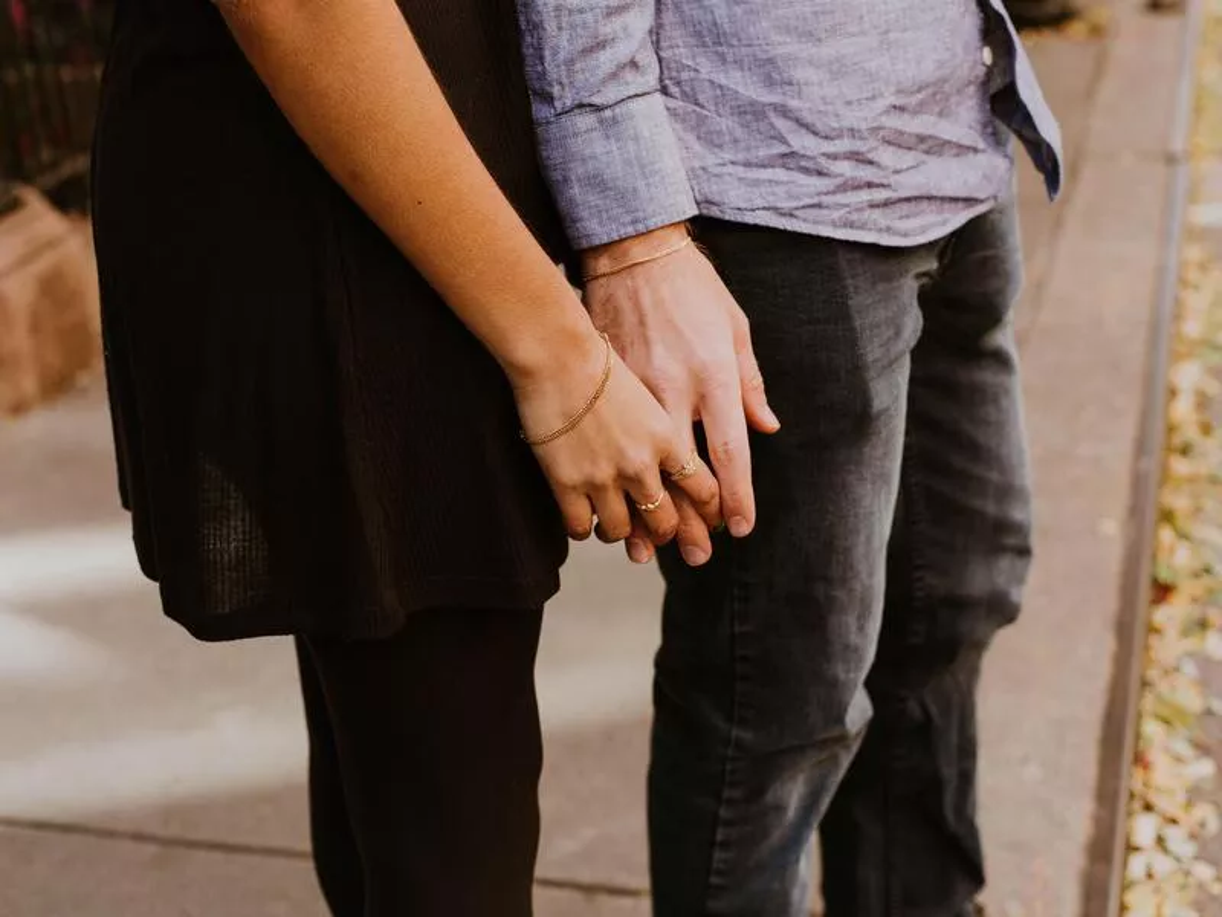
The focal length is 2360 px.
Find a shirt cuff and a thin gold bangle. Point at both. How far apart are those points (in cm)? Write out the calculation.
Shirt cuff: pixel (616, 170), depth ≈ 147.6 cm
Thin gold bangle: pixel (582, 410), depth ≈ 143.9 cm
Difference in the image plane ≈ 15.2 cm
Depth difference = 147.6 − 143.9 = 3.7 cm
Total distance = √(difference in the image plane² + depth difference²) = √(15.2² + 3.7²) = 15.6 cm
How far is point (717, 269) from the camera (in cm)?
155.4
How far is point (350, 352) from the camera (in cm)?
139.8
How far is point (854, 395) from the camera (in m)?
1.597
